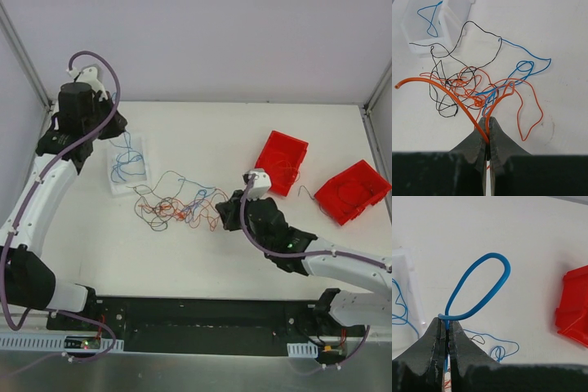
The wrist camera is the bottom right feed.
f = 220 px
Which one's further back, pixel <581, 329> or pixel <404, 297>? Return JSON. Answer: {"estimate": "pixel <581, 329>"}
Estimate how far from the lens pixel <557, 230> is. Use centimetres. Round it. Return JSON. Answer: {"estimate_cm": 62}
Of the two, pixel <563, 325> and pixel <554, 223>, which is closest to the camera? Return JSON. Answer: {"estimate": "pixel <563, 325>"}
